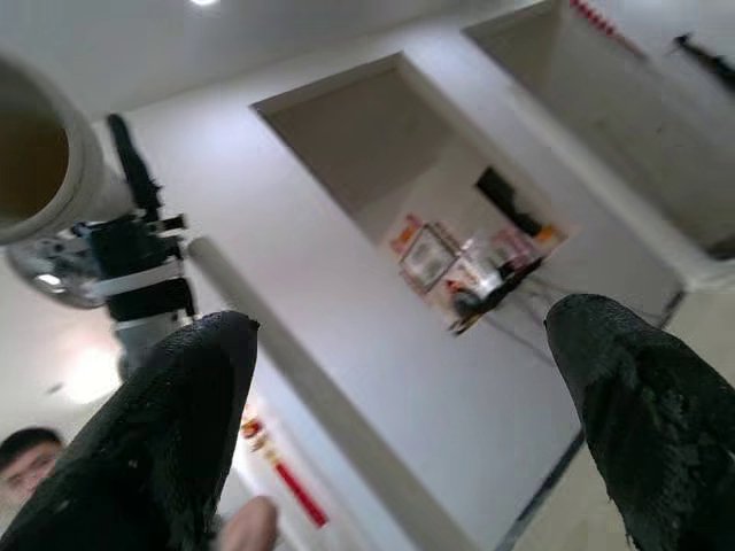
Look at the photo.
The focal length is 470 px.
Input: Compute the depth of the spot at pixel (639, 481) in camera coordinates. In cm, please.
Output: 7 centimeters
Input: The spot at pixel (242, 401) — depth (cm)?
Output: 9 centimeters
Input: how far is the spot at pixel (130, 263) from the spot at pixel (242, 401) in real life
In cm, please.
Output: 29 centimeters
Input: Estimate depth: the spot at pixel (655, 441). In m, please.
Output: 0.07 meters
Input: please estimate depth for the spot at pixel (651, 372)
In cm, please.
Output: 7 centimeters
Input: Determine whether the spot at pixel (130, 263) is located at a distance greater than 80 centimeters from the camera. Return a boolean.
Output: false
